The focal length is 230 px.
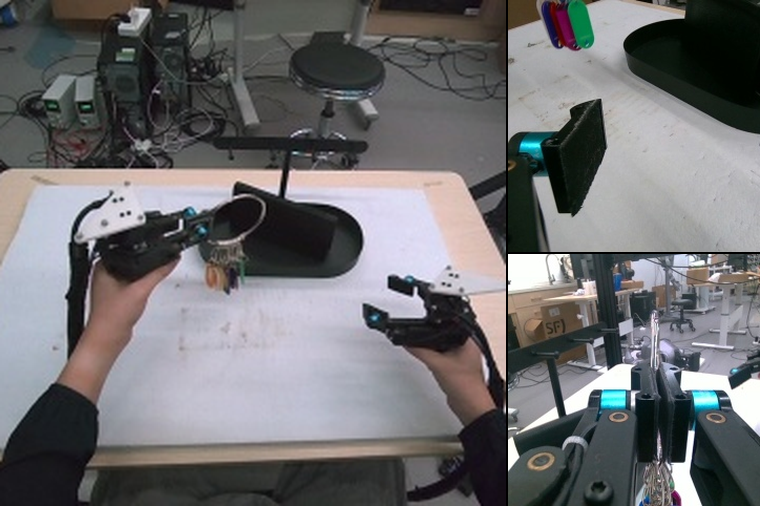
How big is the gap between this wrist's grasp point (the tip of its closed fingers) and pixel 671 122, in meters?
0.138

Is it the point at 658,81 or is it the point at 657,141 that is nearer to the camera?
the point at 657,141

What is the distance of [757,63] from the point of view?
0.207 metres

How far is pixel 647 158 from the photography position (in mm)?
216

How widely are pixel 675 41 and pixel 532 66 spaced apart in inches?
9.70

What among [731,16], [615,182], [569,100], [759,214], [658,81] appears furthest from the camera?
[569,100]

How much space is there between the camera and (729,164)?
0.193m

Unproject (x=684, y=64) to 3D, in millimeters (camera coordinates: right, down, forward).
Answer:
(76, -91, 332)

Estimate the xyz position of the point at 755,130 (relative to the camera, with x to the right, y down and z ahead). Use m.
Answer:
(0.119, 0.005, 0.210)

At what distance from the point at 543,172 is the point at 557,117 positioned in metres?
0.216

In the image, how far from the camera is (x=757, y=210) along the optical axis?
0.522 ft

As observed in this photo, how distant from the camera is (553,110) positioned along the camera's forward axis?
30.0 centimetres

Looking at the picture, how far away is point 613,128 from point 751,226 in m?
0.162

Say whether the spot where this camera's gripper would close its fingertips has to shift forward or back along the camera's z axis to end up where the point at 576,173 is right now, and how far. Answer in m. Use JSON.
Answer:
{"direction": "back", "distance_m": 0.028}

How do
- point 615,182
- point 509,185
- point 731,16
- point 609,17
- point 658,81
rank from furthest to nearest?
1. point 609,17
2. point 658,81
3. point 731,16
4. point 615,182
5. point 509,185

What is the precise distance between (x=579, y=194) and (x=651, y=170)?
0.126 metres

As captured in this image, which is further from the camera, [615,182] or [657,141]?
[657,141]

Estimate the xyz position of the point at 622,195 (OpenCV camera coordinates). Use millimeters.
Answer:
(-9, 58, 192)

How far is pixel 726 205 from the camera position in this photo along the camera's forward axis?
16.7 cm

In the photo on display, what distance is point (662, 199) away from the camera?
7.14 inches

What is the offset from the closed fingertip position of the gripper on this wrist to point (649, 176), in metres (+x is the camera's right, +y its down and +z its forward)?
(-0.010, 0.038, 0.090)

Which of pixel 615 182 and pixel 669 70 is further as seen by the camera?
pixel 669 70

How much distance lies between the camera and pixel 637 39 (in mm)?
387

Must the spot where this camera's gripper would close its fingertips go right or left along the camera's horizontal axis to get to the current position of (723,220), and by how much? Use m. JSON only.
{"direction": "right", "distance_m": 0.041}

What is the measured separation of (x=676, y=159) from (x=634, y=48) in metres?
0.242

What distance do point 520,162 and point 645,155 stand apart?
0.508 feet

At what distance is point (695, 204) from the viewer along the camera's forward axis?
0.568 ft
